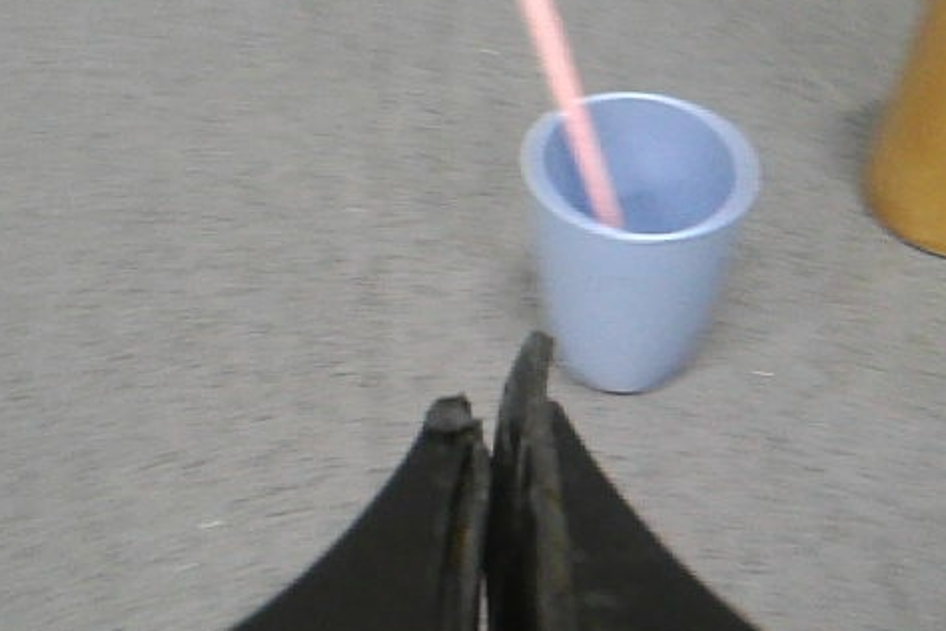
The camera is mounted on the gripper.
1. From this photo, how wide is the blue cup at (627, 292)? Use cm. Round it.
7 cm wide.
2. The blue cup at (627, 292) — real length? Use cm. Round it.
I'd put the blue cup at (627, 292) at 11 cm.
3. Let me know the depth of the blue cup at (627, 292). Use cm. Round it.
It's about 34 cm away.
